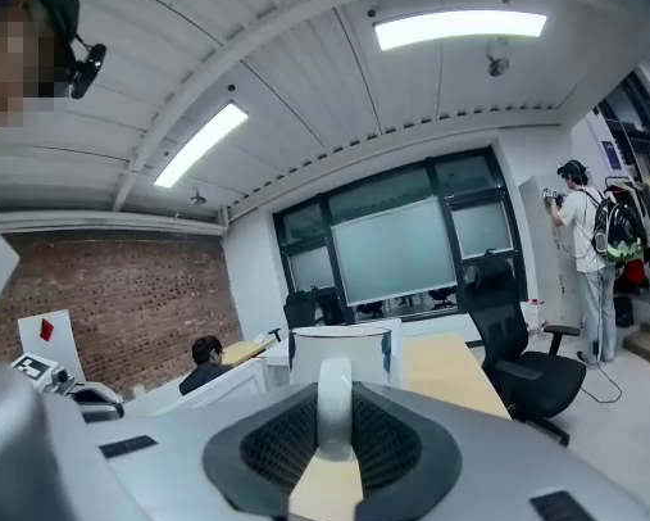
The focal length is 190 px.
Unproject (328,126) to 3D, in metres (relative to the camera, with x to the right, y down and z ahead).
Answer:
(0.028, -1.579, 2.109)

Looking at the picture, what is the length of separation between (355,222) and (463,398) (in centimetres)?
279.6

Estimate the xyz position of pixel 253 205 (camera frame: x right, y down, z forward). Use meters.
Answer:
(-1.232, -0.951, 3.271)

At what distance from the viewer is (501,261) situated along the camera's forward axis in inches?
39.35

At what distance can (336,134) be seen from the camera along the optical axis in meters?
2.276

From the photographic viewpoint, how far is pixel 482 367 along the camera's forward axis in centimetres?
87.4

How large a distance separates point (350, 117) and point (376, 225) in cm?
151.2

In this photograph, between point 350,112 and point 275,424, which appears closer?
point 275,424

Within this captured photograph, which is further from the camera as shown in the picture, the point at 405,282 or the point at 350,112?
the point at 405,282

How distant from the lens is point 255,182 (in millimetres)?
2952

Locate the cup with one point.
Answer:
(335,399)

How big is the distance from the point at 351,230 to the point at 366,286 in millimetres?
916

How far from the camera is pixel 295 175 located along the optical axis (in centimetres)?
294.1

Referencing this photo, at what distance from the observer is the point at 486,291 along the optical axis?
97.8 centimetres

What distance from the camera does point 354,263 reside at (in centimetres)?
303.3

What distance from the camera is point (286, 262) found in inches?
135.44

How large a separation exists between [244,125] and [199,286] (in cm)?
254.6

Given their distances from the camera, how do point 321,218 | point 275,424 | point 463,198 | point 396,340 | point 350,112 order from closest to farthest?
point 275,424, point 396,340, point 350,112, point 463,198, point 321,218
